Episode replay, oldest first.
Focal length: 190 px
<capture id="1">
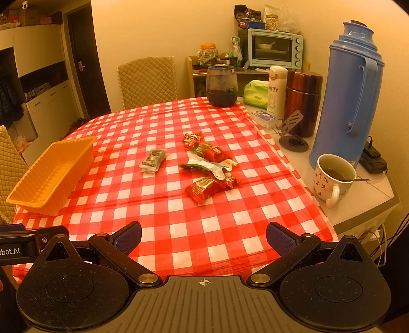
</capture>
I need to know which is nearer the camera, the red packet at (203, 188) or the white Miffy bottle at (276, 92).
The red packet.
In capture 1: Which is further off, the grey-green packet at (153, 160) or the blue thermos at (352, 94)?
The grey-green packet.
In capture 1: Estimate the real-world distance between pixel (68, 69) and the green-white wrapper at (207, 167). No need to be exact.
Roughly 346 cm.
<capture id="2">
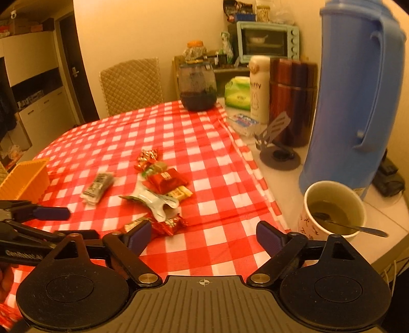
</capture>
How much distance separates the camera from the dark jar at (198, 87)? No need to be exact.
Roughly 56 cm.
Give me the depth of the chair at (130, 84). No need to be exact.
Roughly 114 cm.
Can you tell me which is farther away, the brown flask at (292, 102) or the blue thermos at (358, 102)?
The brown flask.
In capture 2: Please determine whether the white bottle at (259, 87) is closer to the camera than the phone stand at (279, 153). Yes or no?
No.
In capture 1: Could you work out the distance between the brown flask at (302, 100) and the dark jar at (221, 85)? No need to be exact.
Roughly 33 cm.
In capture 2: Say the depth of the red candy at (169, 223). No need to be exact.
Roughly 26 cm.
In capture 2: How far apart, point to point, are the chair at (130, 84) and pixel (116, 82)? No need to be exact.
Roughly 10 cm.
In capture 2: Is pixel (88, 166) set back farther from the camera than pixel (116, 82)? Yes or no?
No.
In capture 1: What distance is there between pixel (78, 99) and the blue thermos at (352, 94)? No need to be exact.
Roughly 364 cm.
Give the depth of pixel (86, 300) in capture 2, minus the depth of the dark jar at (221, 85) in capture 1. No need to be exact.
-63 cm.
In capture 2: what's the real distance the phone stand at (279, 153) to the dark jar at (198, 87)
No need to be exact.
Roughly 34 cm.
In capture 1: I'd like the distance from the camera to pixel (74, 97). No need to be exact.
Roughly 258 cm.
